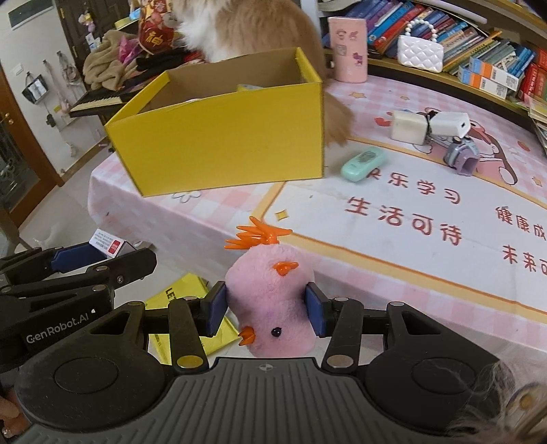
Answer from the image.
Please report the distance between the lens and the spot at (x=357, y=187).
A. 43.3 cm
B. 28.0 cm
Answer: B
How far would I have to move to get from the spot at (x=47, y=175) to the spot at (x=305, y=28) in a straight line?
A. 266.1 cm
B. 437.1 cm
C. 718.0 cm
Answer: A
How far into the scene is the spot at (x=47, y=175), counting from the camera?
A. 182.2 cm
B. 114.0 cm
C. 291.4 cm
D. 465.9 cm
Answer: A
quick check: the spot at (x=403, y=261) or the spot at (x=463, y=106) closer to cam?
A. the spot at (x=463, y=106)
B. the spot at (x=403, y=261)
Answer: B
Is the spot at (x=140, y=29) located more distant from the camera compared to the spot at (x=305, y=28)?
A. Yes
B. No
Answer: A
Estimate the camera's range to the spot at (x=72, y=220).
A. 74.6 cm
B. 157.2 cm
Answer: B
